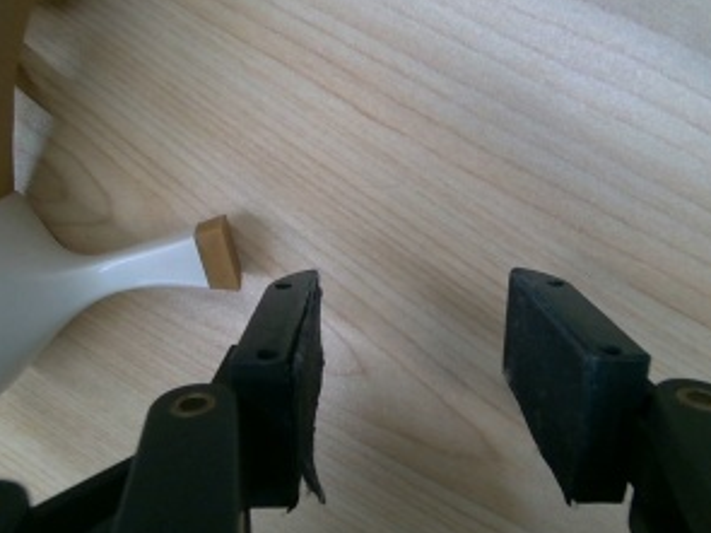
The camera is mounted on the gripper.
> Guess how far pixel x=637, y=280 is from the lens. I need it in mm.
124 millimetres.
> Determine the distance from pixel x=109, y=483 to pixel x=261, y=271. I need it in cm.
7.4 centimetres.
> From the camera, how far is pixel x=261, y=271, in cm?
13.5 centimetres.
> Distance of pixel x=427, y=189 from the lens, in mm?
128 millimetres.
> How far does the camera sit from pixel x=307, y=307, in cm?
9.0 centimetres.
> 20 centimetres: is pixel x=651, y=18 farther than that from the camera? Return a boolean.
False
